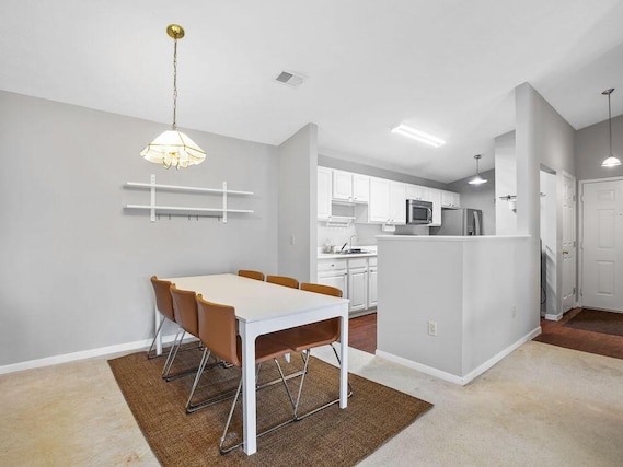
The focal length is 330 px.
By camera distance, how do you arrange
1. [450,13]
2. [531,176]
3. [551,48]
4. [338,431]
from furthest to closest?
[531,176]
[551,48]
[450,13]
[338,431]

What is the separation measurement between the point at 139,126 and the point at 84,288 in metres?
1.66

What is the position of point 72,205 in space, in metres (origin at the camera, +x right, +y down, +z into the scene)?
(-2.17, -0.26, 3.04)

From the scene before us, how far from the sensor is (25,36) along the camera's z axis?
7.56 feet

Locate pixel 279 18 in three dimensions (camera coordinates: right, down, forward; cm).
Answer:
(-22, -150, 232)

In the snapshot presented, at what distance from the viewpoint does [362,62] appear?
9.39 feet

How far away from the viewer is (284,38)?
2.51 metres

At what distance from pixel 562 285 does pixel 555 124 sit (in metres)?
2.20

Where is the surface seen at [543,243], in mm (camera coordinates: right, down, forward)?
(3226, 137, 4571)

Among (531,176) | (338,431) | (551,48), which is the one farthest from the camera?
(531,176)

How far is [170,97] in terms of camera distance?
312cm

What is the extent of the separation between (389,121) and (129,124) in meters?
2.82

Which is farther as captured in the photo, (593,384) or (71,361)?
(71,361)

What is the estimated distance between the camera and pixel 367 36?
257 centimetres

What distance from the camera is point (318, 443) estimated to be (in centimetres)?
186

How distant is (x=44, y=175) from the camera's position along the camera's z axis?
9.60ft

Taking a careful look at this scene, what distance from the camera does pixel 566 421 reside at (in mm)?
2053

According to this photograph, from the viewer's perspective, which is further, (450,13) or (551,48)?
(551,48)

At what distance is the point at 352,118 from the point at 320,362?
265cm

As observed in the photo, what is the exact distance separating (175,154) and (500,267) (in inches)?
115

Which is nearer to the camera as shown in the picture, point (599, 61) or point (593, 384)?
point (593, 384)

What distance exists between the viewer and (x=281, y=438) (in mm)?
1912

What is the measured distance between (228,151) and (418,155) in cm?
300
